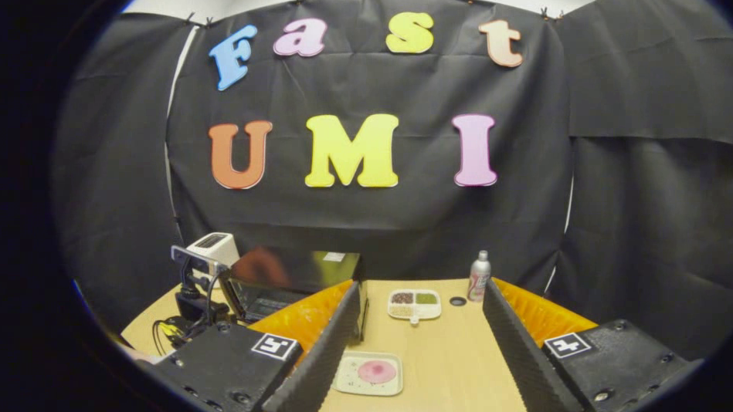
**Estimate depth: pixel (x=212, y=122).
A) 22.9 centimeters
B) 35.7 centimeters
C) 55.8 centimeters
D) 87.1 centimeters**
D

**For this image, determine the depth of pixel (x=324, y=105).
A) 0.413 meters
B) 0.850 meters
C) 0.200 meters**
B

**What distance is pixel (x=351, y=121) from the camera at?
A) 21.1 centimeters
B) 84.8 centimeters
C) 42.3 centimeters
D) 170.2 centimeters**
B

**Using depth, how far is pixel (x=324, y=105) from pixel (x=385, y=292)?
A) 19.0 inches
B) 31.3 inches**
B

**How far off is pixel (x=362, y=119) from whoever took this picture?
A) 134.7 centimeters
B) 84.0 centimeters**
B

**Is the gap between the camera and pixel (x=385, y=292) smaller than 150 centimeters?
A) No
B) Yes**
B

